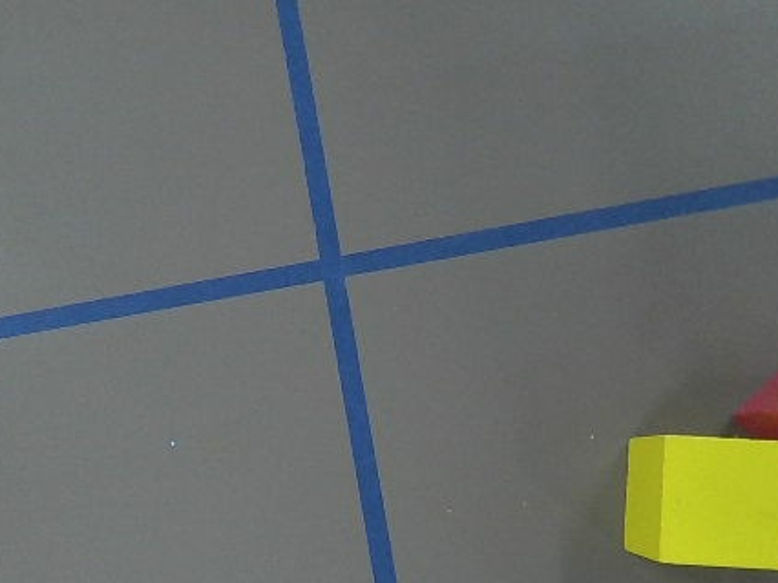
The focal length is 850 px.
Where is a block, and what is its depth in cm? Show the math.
Location: (709, 499)
Endpoints: (706, 566), (713, 436)
Apparent size = √((713 - 706)² + (566 - 436)²) = 130 px
Real size ≈ 4.9 cm
Depth = focal length × real size / apparent size = 850 × 4.9 / 130 = 32.0 cm
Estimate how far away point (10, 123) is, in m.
0.40
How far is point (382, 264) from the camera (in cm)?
38.8
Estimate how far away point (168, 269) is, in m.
0.39
